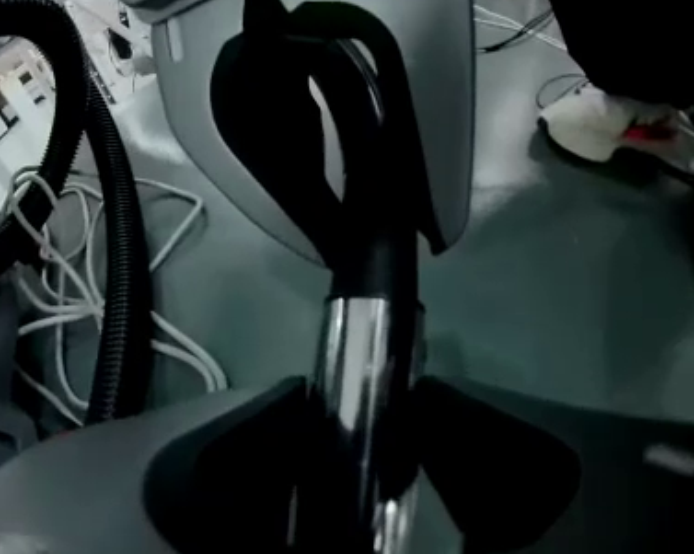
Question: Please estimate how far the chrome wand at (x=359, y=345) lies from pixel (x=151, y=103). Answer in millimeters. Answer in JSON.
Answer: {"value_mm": 690}

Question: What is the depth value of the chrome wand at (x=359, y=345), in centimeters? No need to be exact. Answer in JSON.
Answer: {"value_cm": 9}

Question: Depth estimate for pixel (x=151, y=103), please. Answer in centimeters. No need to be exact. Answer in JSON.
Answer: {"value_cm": 46}

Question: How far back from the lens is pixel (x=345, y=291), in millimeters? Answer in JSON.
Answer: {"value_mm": 99}

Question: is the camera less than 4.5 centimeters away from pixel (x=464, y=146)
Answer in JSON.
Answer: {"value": false}

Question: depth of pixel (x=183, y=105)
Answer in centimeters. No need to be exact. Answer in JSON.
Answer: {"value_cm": 7}

